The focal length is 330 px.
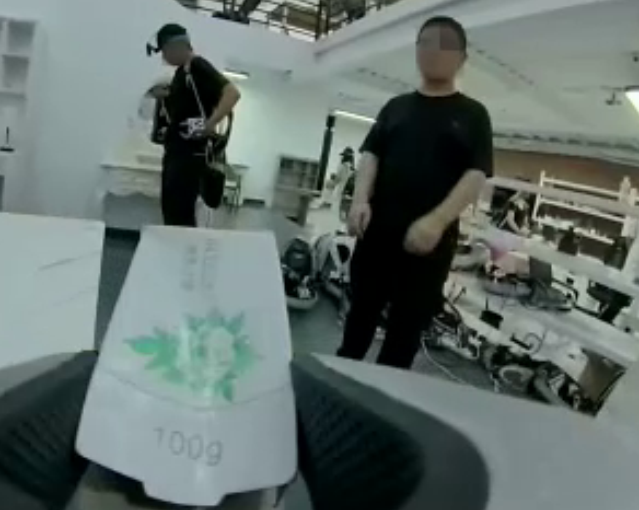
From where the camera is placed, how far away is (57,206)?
2.325 m

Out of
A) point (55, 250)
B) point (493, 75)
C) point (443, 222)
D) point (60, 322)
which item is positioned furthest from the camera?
point (493, 75)

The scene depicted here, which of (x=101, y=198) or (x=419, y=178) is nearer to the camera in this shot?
(x=419, y=178)

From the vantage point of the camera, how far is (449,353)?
92.60 inches

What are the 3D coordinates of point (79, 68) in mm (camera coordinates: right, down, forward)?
(-1951, -1583, 2008)

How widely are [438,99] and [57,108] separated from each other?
2.840m

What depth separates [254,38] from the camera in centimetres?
407.9

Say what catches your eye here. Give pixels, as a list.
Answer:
- white pouch (193, 355)

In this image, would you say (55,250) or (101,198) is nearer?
(55,250)

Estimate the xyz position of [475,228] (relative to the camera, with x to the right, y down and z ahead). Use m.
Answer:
(1.308, -0.185, 2.865)

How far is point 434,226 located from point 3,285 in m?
1.275

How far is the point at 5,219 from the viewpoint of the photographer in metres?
0.613

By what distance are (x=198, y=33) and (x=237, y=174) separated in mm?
2699

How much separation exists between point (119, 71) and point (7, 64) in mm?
1011

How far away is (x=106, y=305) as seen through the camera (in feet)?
5.568

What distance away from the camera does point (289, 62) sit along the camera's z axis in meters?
4.489

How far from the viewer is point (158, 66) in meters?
2.385

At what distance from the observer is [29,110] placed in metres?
1.809
